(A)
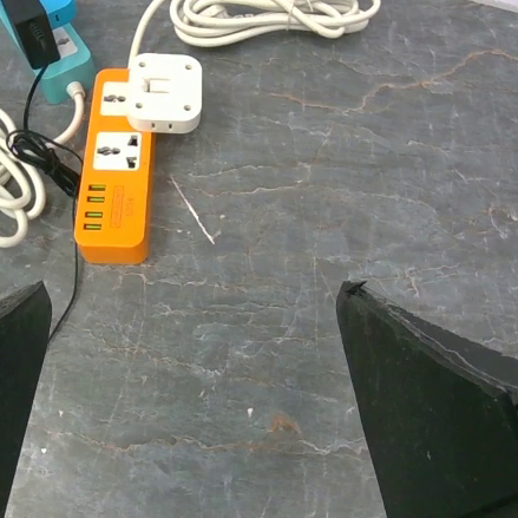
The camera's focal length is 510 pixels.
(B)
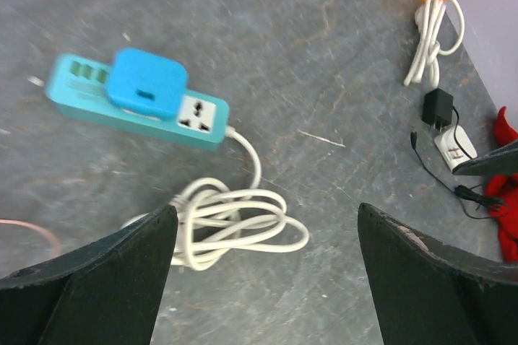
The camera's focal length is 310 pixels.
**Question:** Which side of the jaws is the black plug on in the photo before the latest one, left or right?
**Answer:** Left

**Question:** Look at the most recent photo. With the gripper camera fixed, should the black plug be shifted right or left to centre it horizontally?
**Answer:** Left

